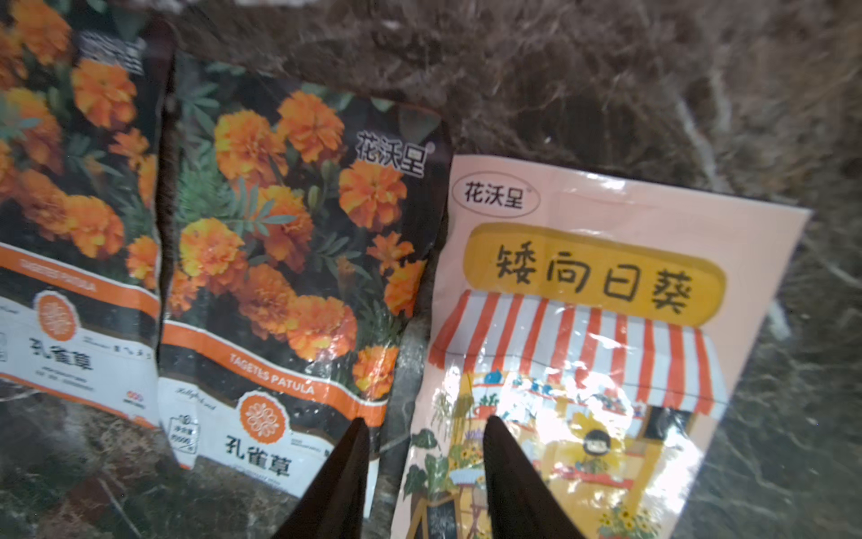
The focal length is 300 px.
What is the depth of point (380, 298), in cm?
11.3
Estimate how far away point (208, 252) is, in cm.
12.6
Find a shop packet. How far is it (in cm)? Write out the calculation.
Pixel: (606, 283)
Edges: (431, 345), (730, 394)
Apparent size = sqrt((730 - 431)^2 + (394 - 345)^2) = 303 px
Physical size: about 10.7 cm
Distance = focal length * physical size / apparent size = 300 * 10.7 / 303 = 10.6 cm
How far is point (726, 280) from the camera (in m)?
0.100
